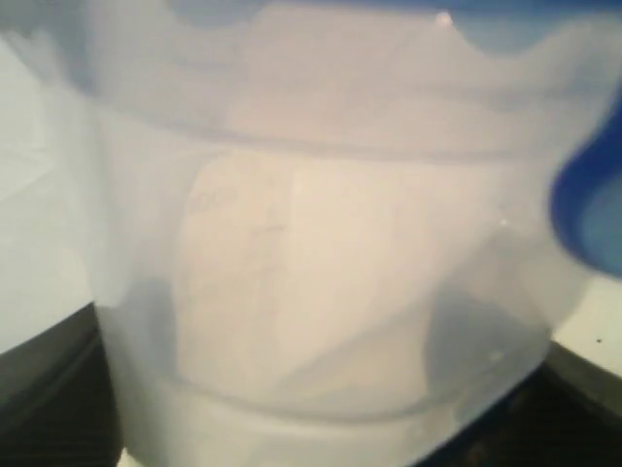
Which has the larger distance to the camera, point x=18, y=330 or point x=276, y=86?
point x=18, y=330

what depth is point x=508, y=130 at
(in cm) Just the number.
31.1

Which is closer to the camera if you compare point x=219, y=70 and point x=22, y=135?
point x=219, y=70

